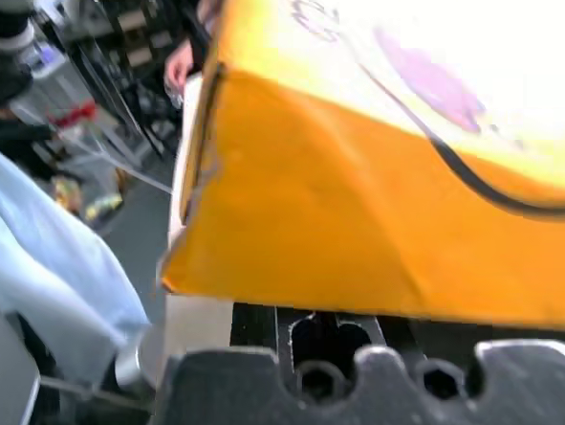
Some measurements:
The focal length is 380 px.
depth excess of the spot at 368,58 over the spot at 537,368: 4.3 cm
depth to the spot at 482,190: 7.4 cm
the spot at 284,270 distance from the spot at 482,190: 4.2 cm
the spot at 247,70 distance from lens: 6.5 cm
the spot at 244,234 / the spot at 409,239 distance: 3.1 cm
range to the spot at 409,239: 7.2 cm
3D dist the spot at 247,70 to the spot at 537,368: 6.1 cm
